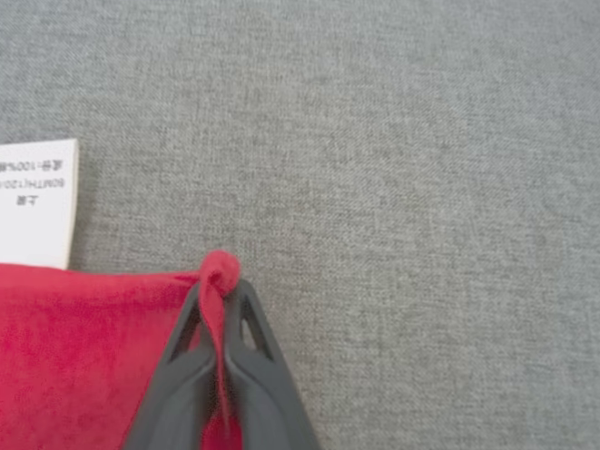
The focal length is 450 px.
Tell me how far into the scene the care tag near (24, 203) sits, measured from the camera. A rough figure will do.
11 centimetres, roughly.
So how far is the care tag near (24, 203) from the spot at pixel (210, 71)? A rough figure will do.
approx 7 centimetres
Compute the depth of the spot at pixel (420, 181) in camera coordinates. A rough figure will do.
Roughly 14 centimetres.
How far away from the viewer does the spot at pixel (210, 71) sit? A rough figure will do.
Its depth is about 14 centimetres.
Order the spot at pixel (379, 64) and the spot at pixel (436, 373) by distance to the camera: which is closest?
the spot at pixel (436, 373)
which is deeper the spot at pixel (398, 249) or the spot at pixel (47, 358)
The spot at pixel (398, 249), it's more distant.
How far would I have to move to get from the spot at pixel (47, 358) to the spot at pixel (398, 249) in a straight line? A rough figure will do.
The distance is about 10 centimetres.
